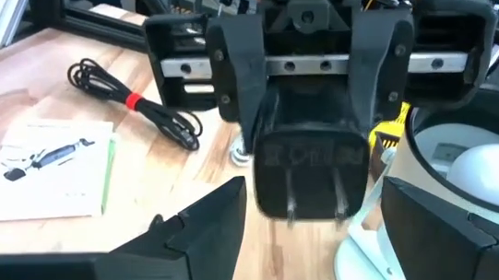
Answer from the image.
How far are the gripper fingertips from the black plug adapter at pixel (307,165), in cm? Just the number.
2.3
